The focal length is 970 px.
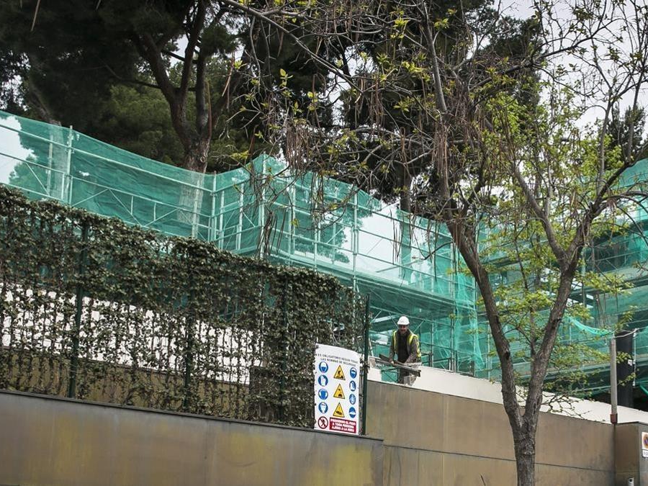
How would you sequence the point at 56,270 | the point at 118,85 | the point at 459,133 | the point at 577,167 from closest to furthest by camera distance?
the point at 56,270
the point at 459,133
the point at 577,167
the point at 118,85

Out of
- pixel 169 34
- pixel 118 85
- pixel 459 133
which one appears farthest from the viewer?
pixel 118 85

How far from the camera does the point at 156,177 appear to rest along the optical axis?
68.5ft

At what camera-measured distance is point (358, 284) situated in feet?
76.2

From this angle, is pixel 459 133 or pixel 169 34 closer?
pixel 459 133

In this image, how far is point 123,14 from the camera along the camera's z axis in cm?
2071

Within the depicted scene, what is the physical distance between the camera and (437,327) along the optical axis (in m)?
27.2

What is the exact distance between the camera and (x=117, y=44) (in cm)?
2222

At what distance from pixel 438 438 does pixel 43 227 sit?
23.0 feet

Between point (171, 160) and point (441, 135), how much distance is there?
22286mm

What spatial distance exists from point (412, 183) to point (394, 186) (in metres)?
1.35

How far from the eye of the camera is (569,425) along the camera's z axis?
17.3 m

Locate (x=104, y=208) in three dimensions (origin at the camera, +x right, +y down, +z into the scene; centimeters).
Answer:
(-458, -72, 2005)

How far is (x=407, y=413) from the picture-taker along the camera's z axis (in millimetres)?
13979

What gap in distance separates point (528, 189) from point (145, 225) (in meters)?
9.66

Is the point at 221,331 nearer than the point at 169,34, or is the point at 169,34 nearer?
the point at 221,331

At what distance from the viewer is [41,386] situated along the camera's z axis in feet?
32.9

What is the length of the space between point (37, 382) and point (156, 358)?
1498mm

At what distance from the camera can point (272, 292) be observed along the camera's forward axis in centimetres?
1251

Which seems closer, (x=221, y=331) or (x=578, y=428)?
(x=221, y=331)

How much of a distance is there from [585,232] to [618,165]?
10.2m

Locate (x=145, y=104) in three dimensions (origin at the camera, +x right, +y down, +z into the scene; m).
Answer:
(-5.96, -4.63, 32.11)

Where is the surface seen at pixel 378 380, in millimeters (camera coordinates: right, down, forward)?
(810, 2050, 14462)
